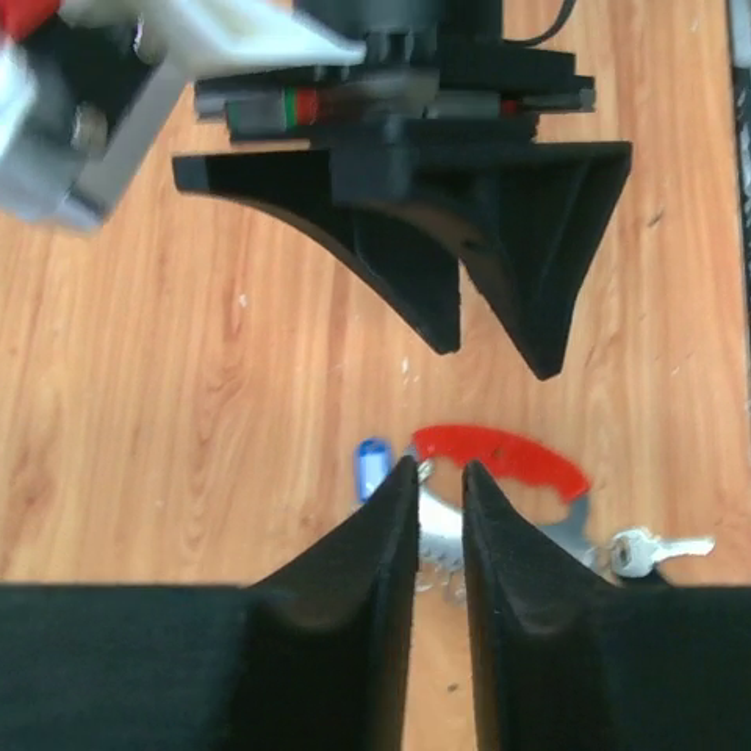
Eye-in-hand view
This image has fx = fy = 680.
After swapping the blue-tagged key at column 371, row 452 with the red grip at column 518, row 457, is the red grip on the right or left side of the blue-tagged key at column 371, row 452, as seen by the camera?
left
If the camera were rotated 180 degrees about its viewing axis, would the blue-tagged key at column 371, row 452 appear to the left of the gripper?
no
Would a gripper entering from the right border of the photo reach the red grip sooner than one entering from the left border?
yes
